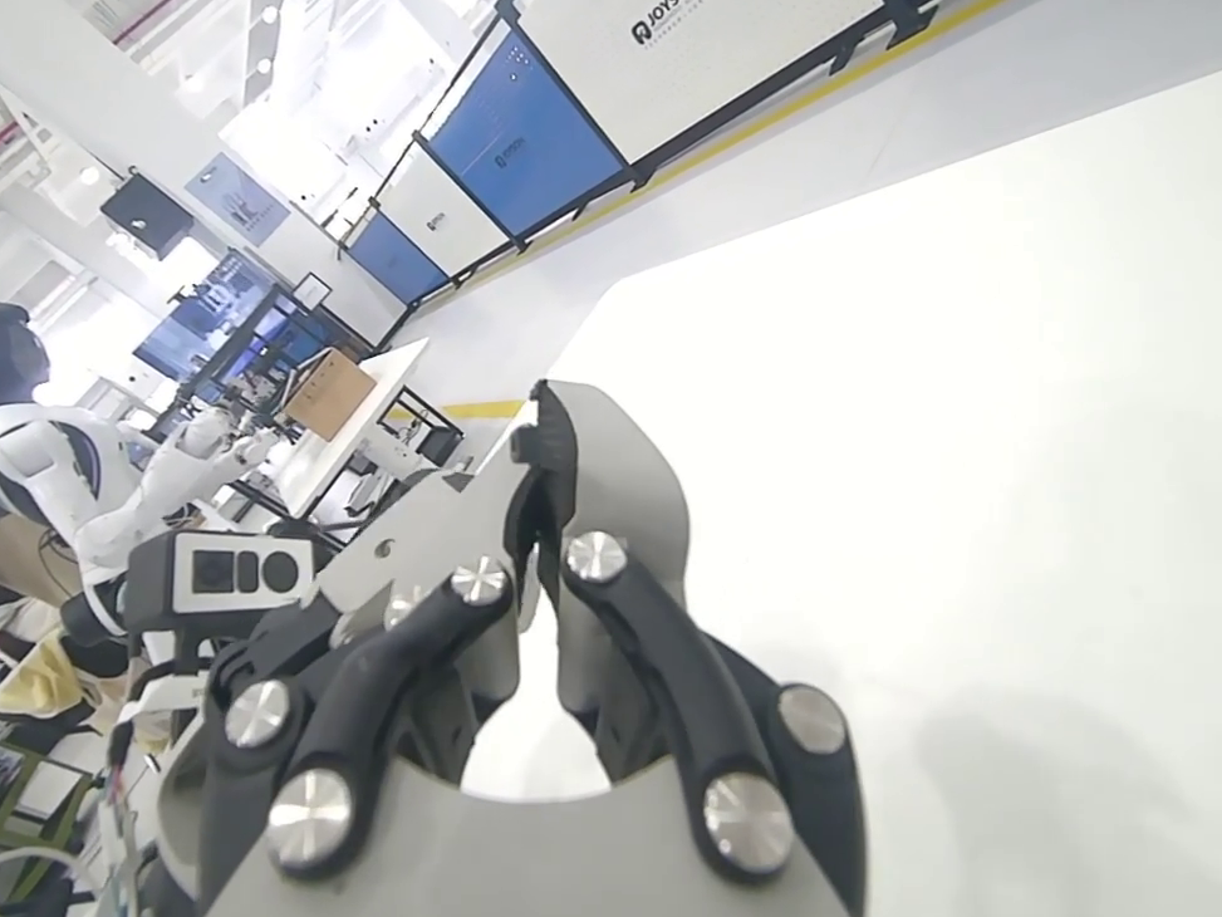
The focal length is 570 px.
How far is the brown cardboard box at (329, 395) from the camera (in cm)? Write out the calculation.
Physical span ≈ 23.5 cm
Endpoints: (305, 427), (354, 363)
Span in the image = sqrt((354 - 305)^2 + (427 - 363)^2) = 81 px
Depth = focal length * physical span / span in the image = 570 * 23.5 / 81 = 165.4 cm
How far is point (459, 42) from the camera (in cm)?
475.3
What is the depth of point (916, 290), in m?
0.336
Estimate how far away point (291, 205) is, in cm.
485.6
